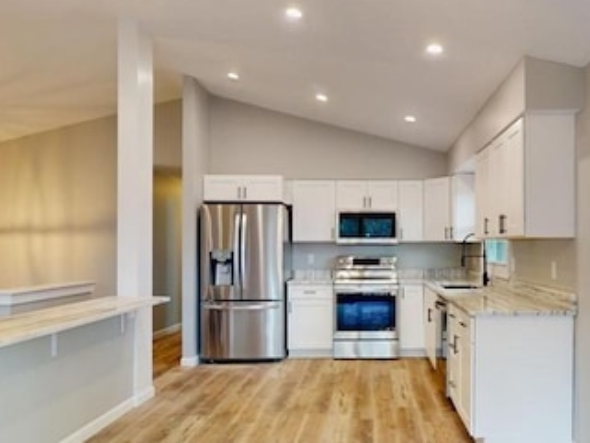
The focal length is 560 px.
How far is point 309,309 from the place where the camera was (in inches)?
250

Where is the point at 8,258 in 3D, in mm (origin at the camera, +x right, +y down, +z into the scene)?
(-3810, 519, 8214)

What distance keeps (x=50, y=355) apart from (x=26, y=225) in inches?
200

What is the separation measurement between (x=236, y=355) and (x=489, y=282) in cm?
282

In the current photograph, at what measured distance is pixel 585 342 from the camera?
305cm

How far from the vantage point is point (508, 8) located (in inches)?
111

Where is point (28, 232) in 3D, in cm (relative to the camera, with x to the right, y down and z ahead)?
(-350, 17, 811)

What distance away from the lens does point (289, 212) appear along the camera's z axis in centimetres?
667

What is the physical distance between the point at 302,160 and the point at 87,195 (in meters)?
2.92

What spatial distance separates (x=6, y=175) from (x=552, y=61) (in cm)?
738

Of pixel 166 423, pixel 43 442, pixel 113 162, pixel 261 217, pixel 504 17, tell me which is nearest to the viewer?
pixel 504 17

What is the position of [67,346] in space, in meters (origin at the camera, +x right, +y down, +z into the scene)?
(-1.41, 0.80, 3.75)

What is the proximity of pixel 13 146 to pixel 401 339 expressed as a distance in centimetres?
583

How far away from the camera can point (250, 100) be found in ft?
21.9

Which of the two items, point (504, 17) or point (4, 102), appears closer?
point (504, 17)

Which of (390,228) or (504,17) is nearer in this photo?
(504,17)

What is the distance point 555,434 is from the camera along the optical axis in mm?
3178

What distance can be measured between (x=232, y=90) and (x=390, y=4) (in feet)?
11.4

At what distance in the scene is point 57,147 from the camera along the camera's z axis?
7.96 metres

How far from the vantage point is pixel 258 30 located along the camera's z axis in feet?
14.2

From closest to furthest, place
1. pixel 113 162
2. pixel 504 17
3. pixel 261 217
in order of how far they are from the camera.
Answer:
1. pixel 504 17
2. pixel 261 217
3. pixel 113 162

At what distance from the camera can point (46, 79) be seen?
6107 mm

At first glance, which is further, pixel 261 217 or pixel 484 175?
pixel 261 217
